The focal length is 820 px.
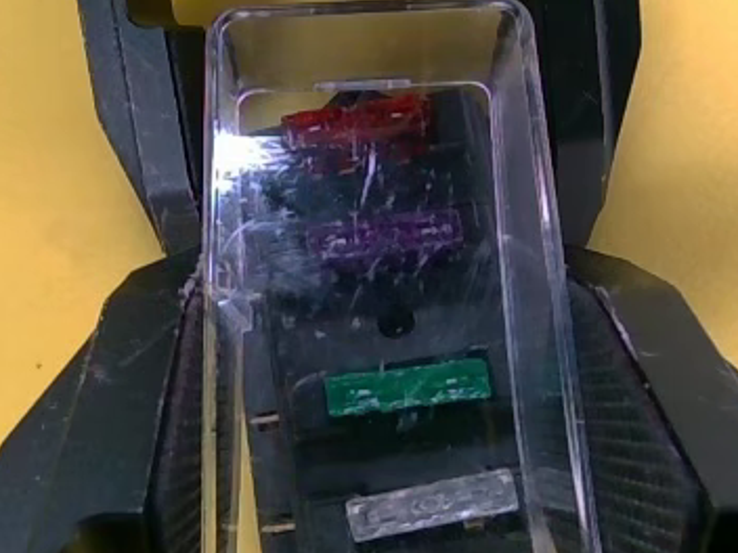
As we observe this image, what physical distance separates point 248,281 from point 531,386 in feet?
0.108

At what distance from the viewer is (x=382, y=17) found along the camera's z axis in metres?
0.096

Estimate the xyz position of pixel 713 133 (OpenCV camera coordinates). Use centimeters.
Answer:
(5.2, -2.2, 12.8)

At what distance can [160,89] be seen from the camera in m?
0.113

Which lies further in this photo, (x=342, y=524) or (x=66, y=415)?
(x=342, y=524)

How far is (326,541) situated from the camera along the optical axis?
0.297 ft

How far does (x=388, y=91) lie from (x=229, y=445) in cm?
4.7

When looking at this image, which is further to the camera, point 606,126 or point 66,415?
point 606,126

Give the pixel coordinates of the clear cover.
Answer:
[391,311]

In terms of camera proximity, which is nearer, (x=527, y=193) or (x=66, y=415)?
(x=66, y=415)

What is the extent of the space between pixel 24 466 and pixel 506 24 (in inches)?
2.77

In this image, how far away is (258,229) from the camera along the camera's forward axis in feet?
0.312

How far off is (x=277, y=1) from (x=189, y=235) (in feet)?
0.155

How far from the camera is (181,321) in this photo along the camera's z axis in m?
0.081

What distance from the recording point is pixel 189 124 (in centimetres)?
11.4

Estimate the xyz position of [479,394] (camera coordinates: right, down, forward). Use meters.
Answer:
(0.012, 0.012, 0.091)

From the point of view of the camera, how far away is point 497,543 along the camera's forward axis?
3.49 inches

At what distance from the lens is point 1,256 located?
0.127 m
